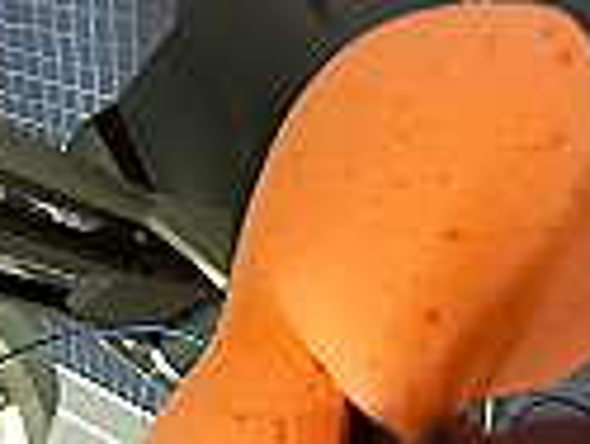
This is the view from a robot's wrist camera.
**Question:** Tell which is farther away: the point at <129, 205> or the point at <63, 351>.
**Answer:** The point at <63, 351>

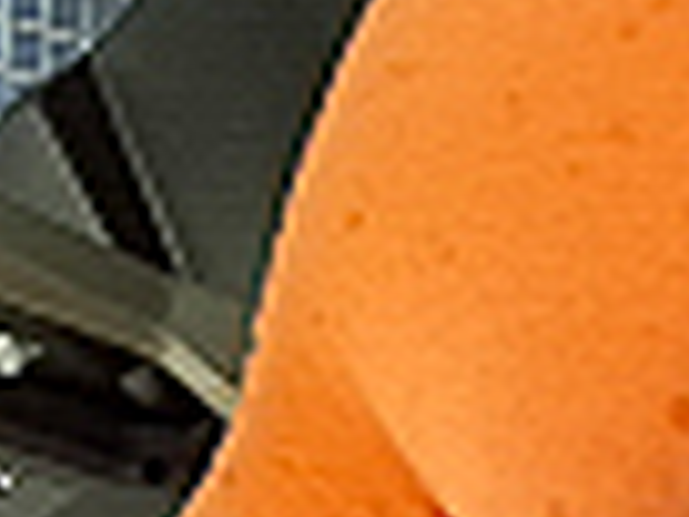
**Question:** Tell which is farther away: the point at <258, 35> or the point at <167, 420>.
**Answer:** The point at <258, 35>

